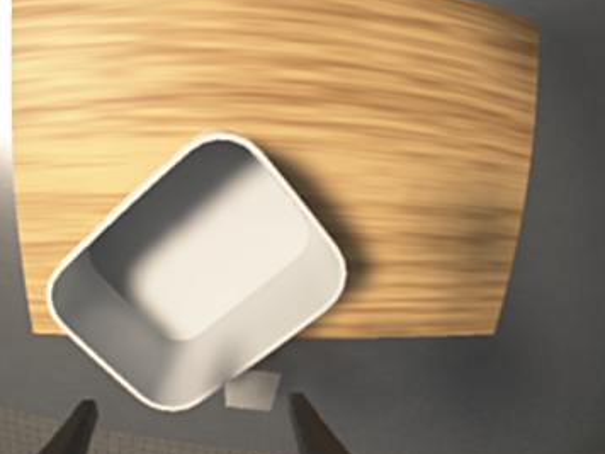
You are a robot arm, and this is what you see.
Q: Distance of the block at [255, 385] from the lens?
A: I'd say 0.300 m.
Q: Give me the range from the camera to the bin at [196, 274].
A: Estimated at 0.302 m.
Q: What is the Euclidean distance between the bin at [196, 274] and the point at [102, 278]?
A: They're about 0.069 m apart.
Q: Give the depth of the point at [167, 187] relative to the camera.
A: The depth is 0.283 m.
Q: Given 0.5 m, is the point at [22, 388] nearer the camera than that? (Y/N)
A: Y
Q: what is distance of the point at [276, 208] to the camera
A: About 0.302 m.
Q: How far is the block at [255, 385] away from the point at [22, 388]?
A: I'd say 0.205 m.
